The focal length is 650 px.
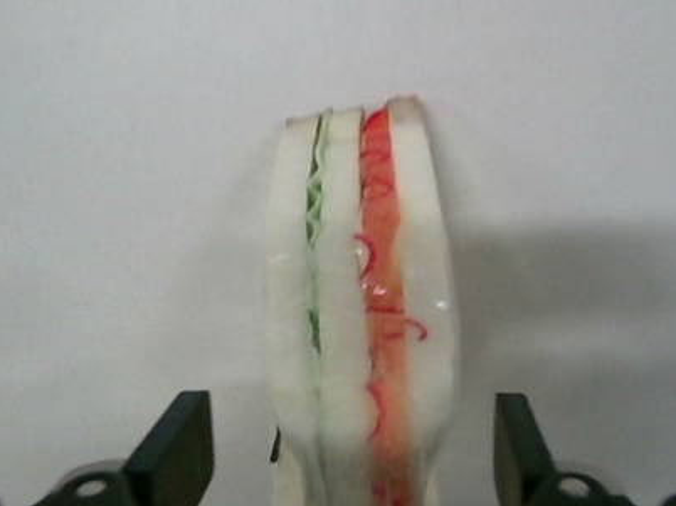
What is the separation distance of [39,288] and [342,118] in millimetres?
127

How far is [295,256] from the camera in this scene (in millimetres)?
168

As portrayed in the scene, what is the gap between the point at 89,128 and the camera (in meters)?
0.233

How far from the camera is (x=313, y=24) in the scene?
0.218 meters

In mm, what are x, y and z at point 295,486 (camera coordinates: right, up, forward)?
(-10, -58, 168)

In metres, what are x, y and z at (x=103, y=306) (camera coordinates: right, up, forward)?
(-0.083, -0.019, 0.245)

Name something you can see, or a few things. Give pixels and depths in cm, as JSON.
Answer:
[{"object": "cream tray", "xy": [671, 66], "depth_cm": 20.6}, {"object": "sandwich", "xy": [364, 352], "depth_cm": 15.6}]

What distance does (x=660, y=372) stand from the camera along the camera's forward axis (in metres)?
0.226

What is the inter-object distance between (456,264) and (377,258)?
0.232 feet

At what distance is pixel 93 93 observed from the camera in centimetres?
23.1

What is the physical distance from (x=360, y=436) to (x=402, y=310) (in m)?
0.031

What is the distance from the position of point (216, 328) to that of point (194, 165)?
59 millimetres

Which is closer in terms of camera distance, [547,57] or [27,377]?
[547,57]

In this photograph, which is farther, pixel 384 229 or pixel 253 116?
pixel 253 116

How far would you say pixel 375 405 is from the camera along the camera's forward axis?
0.151 meters

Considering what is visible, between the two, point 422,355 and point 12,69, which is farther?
point 12,69

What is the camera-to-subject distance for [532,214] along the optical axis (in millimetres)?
221

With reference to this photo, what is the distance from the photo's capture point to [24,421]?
25.6cm
